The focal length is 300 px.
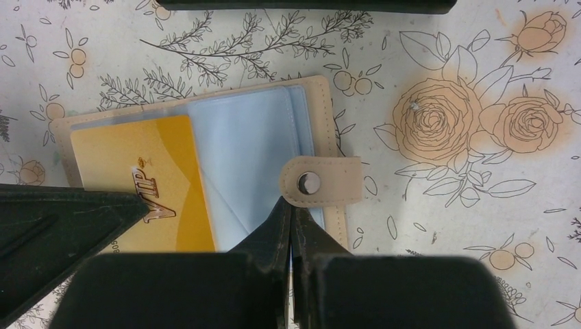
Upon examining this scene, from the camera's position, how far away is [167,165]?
15.7 centimetres

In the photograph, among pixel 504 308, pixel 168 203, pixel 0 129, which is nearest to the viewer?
pixel 504 308

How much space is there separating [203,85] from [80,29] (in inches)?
3.14

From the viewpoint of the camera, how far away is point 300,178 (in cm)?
12.7

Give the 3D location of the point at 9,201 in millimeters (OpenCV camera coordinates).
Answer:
(-117, 14, 121)

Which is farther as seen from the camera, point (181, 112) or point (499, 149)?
point (181, 112)

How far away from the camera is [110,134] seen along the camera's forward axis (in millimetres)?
160

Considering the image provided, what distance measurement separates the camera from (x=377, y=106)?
14.6 cm

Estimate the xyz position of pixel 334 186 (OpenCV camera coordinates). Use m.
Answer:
(0.018, 0.008, 0.134)

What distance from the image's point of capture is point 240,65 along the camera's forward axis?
153mm

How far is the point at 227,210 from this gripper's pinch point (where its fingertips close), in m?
0.035

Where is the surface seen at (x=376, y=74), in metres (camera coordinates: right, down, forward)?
(0.040, -0.045, 0.144)

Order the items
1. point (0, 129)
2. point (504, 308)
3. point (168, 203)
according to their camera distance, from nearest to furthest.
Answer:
point (504, 308) < point (168, 203) < point (0, 129)

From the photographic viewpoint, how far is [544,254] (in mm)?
143

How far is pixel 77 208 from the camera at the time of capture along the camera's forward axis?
0.438ft

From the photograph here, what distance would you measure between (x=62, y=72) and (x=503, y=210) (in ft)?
0.823

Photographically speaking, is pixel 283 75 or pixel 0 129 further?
pixel 0 129

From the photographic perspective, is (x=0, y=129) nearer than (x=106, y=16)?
No

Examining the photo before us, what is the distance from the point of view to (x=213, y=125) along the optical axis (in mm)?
153

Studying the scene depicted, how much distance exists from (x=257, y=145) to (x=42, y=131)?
138 mm

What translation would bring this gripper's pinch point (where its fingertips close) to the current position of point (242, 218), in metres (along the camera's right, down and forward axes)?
(-0.026, 0.008, 0.007)

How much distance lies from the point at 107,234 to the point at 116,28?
111mm

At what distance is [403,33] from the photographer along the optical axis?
0.456 ft

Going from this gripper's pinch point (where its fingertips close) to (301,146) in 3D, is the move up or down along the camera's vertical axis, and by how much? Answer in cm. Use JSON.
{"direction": "up", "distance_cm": 2.9}

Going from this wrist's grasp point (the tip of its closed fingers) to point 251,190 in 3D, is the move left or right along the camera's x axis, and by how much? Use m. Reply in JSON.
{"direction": "left", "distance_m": 0.021}

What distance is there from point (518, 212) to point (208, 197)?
155mm

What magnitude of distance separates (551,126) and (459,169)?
44 mm
